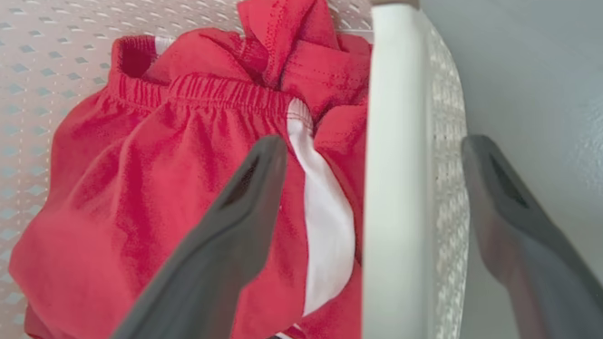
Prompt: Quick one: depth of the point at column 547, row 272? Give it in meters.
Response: 0.067

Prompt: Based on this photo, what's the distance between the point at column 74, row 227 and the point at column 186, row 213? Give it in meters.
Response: 0.055

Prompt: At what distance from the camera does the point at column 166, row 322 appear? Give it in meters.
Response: 0.068

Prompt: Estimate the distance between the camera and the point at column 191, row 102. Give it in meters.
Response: 0.192

